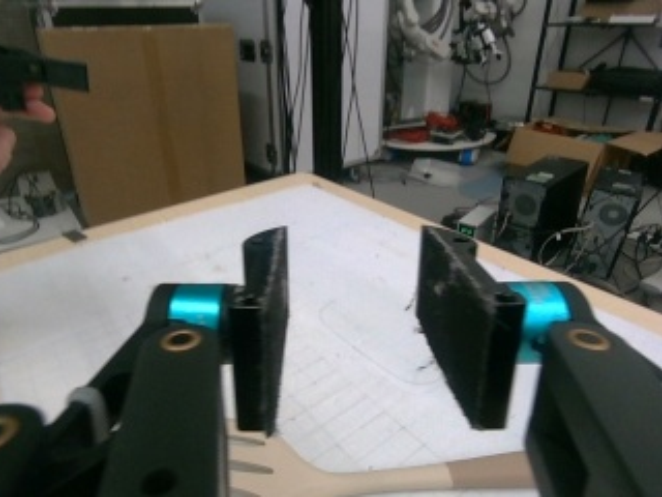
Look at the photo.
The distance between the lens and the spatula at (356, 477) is 0.3 metres.
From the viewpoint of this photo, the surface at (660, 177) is 2.5 metres away.
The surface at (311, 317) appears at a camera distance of 0.5 metres.
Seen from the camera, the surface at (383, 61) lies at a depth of 2.5 metres.
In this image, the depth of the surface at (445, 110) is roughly 3.2 metres.
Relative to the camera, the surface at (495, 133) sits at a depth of 3.2 metres.
